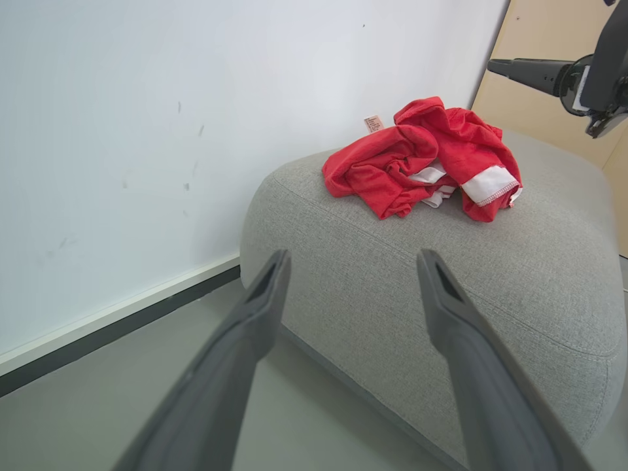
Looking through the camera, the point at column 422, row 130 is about 38.0 centimeters away.
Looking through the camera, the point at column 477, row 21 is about 110.5 centimeters away.
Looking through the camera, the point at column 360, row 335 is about 41.5 centimeters away.
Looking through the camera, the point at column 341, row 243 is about 41.5 centimeters away.
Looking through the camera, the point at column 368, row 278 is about 39.3 centimeters away.
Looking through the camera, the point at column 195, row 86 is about 49.4 centimeters away.
